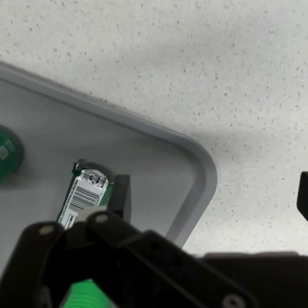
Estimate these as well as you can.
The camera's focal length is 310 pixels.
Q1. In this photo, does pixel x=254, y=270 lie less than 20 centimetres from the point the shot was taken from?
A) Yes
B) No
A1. A

